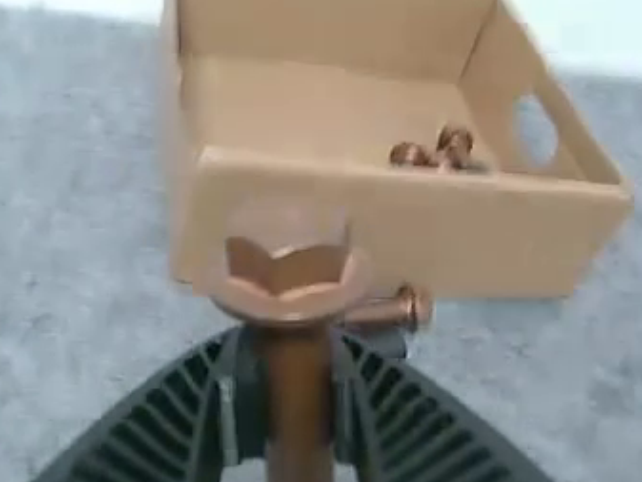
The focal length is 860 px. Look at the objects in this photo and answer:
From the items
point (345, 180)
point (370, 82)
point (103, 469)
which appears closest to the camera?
point (103, 469)

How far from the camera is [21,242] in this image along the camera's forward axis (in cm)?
34.9

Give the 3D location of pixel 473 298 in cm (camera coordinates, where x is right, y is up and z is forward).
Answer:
(7.0, -2.6, 39.2)

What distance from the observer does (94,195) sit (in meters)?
0.380

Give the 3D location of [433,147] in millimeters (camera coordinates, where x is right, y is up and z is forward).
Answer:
(62, 52, 473)

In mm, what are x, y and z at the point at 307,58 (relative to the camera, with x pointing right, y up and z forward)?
(-8, 107, 499)

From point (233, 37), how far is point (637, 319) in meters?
0.261

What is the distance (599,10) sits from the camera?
0.572m

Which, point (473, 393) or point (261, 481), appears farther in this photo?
point (473, 393)

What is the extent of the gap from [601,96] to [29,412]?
0.434 m

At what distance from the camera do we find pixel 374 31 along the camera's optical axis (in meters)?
0.493

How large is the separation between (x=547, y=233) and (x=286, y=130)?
15.2 centimetres

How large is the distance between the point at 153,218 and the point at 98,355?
8.0cm

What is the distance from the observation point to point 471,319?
0.383 meters

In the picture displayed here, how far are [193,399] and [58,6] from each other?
0.424 meters

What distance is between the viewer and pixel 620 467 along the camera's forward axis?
0.342 meters

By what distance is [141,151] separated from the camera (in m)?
0.410

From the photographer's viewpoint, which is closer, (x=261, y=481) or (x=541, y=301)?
(x=261, y=481)

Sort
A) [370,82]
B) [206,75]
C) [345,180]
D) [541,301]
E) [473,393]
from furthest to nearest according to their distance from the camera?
1. [370,82]
2. [206,75]
3. [541,301]
4. [473,393]
5. [345,180]

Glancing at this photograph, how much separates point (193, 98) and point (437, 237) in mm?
163

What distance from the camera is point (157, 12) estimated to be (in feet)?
1.653

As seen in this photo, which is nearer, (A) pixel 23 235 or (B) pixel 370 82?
(A) pixel 23 235

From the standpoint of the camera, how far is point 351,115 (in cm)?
47.6
